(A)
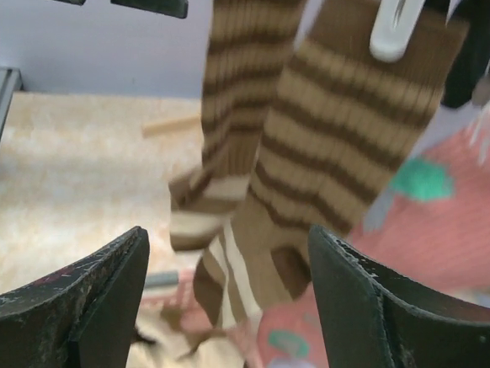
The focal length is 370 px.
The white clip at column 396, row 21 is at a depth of 15.1 cm.
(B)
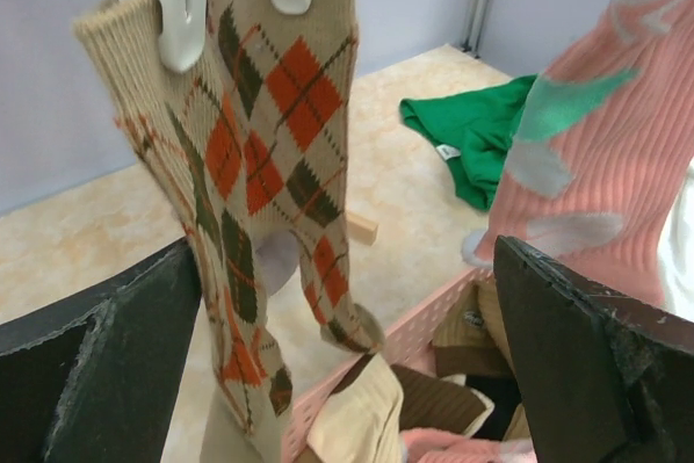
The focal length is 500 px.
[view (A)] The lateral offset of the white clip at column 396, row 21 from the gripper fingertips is 7.0 cm to the right.
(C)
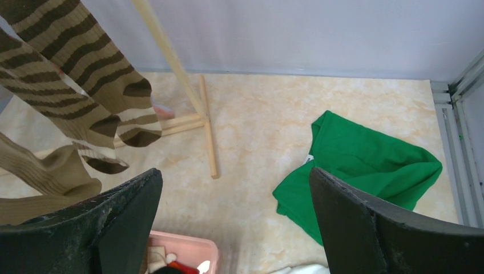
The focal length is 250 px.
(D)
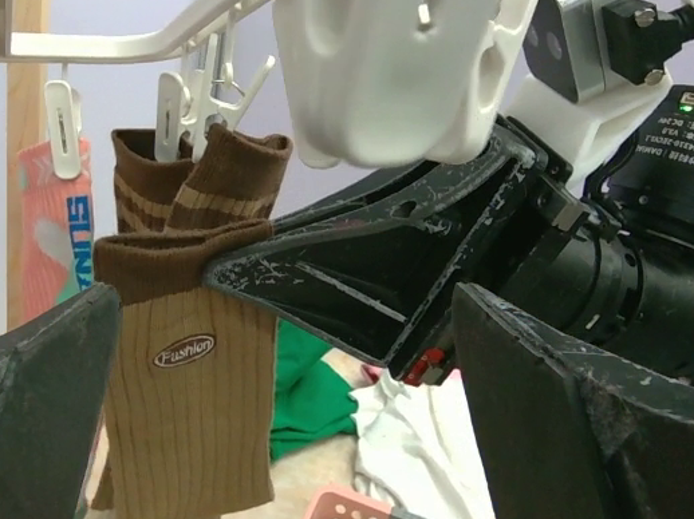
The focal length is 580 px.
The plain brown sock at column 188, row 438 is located 13.0 cm from the end effector's fingertips.
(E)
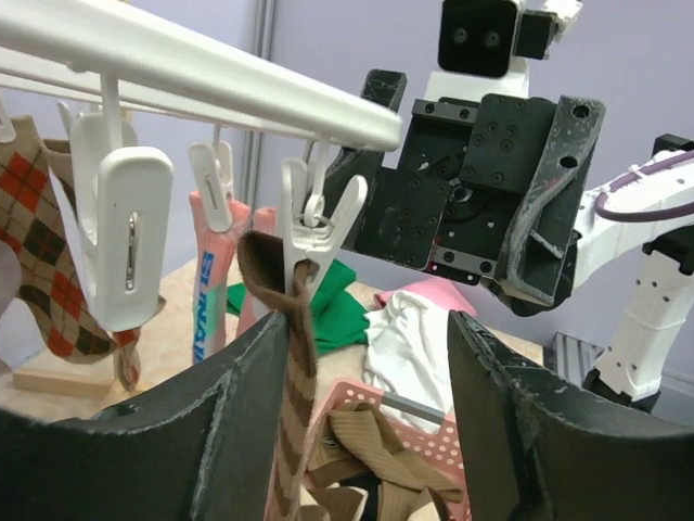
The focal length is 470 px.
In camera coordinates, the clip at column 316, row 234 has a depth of 17.5 cm.
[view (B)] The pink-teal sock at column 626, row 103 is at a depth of 15.1 cm.
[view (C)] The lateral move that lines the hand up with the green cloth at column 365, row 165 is 23.5 cm to the right.
